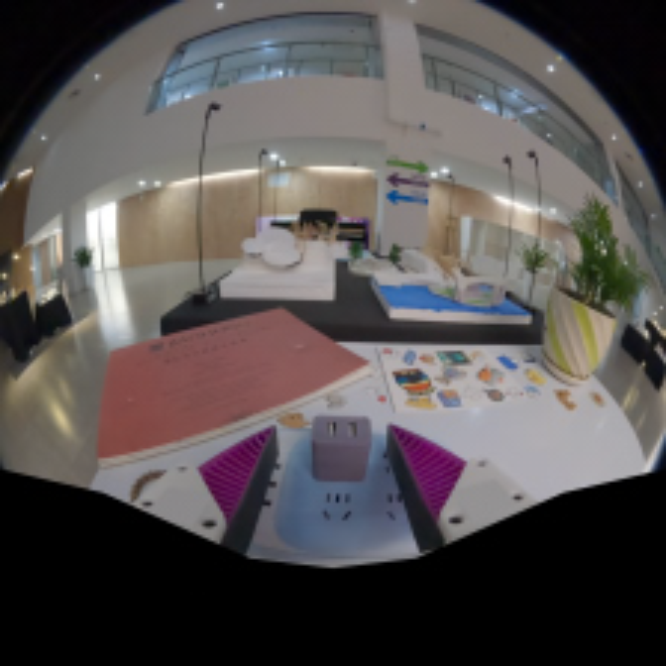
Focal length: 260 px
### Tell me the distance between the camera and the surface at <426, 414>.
0.290 meters

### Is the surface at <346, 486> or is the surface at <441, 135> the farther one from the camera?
The surface at <441, 135>

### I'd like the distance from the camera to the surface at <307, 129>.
2.568 meters

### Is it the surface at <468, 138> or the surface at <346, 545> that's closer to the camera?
The surface at <346, 545>

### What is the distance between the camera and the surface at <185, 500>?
0.068 meters

